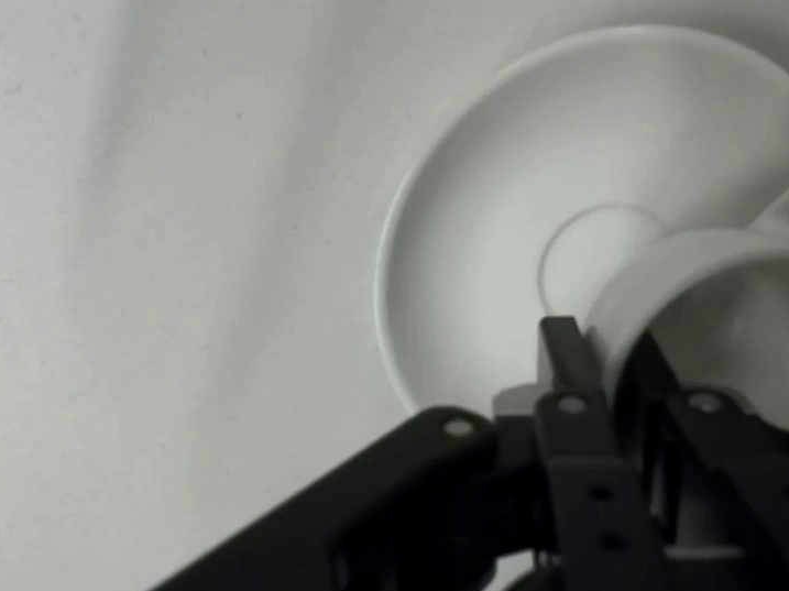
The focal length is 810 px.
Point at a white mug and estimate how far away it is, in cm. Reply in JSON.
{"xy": [777, 326], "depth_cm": 19.6}
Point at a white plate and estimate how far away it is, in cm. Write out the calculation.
Pixel: (635, 139)
Edges: (377, 327), (754, 52)
Apparent size = sqrt((754 - 377)^2 + (327 - 52)^2) = 467 px
True size ≈ 10.9 cm
Distance = focal length * true size / apparent size = 810 * 10.9 / 467 = 18.9 cm
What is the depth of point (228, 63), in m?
0.181
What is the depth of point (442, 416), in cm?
12.1
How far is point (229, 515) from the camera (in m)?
0.220
